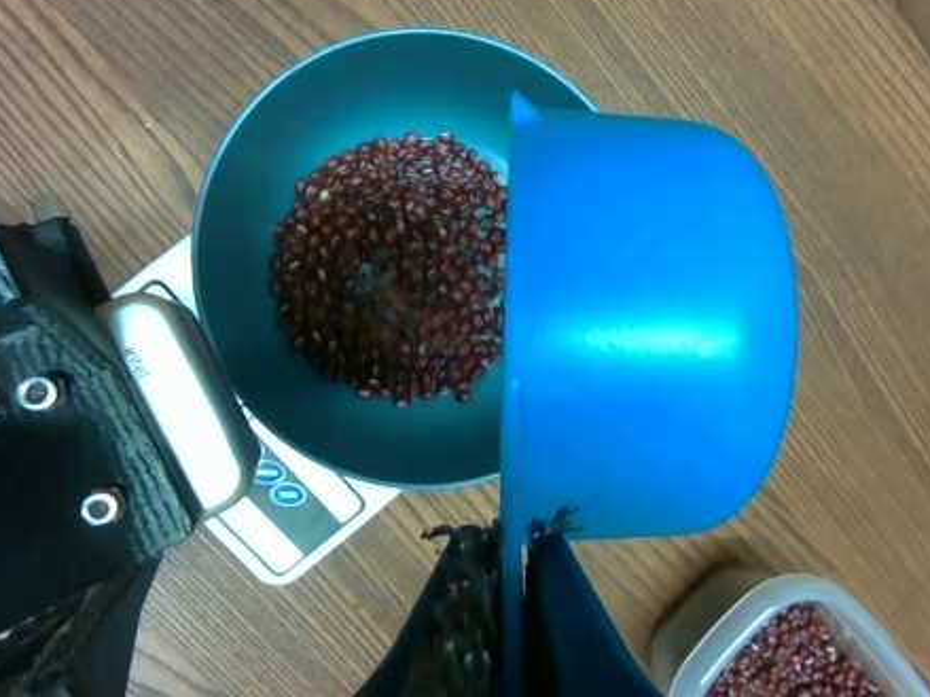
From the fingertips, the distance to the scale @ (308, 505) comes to 10.1 in.
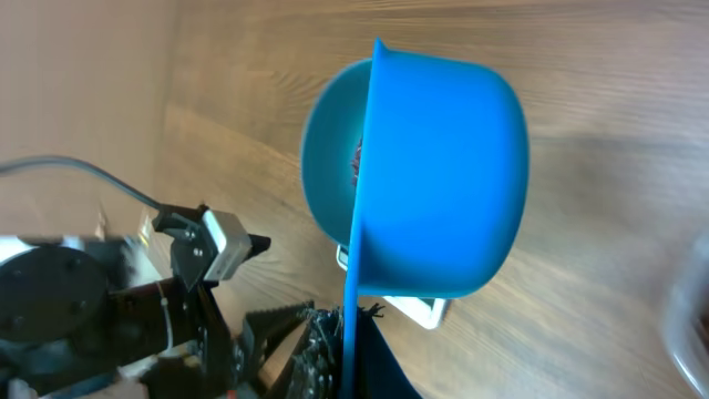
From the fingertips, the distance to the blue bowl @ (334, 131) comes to 12.0 in.
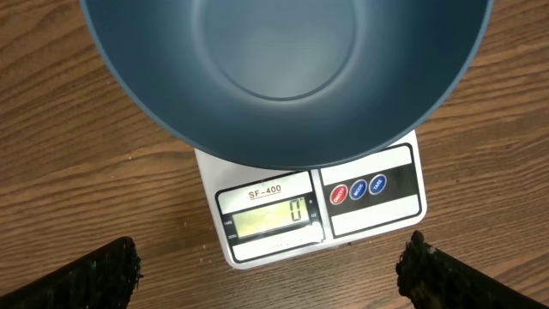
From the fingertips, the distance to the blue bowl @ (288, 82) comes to 4.6 in.
